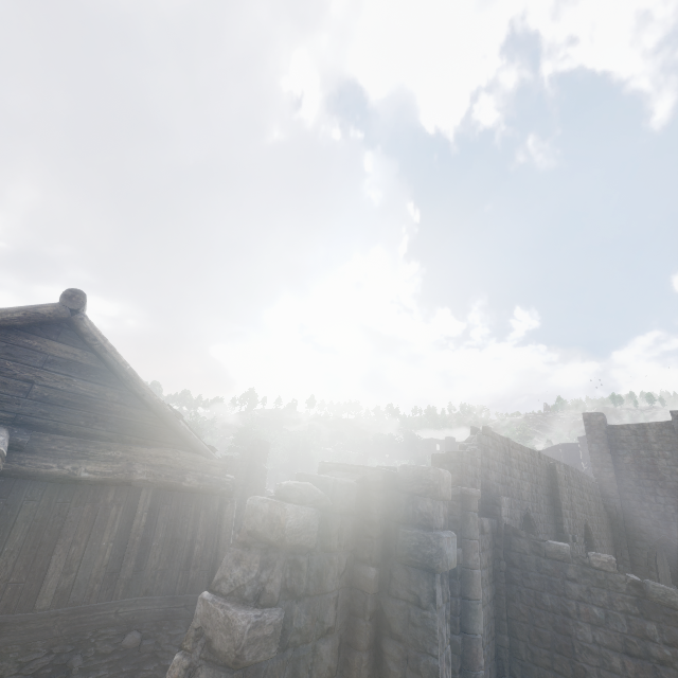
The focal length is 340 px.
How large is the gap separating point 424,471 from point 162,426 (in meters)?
6.19

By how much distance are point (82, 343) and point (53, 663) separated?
18.8ft

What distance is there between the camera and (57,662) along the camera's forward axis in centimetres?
593

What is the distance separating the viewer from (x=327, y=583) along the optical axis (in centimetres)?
453

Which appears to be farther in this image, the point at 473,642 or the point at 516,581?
the point at 516,581

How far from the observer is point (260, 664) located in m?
3.50

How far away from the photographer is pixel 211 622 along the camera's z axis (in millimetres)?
3500

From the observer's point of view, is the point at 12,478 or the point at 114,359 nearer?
the point at 12,478

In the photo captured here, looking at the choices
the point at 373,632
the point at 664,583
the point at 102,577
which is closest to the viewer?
the point at 373,632

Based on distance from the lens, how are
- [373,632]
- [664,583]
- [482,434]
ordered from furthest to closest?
1. [664,583]
2. [482,434]
3. [373,632]

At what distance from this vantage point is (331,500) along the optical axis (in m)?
4.68

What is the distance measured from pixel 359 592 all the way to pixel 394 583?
0.53 m

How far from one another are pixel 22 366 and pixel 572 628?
15784 millimetres

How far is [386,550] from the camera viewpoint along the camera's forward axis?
521 centimetres

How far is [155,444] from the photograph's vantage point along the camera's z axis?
7.95 metres

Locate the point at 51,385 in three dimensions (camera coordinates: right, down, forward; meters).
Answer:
(-5.82, 0.93, 6.86)

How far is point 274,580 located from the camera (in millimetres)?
3795

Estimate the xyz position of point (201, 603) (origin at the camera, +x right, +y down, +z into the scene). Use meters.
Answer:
(-1.48, 2.86, 3.67)

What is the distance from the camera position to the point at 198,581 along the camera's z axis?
25.4ft

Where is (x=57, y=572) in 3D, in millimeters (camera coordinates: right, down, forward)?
(-5117, 4250, 6168)

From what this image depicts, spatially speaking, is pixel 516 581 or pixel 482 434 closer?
pixel 516 581

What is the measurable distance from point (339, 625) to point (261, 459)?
19.6 m

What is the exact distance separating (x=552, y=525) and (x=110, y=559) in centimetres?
1855
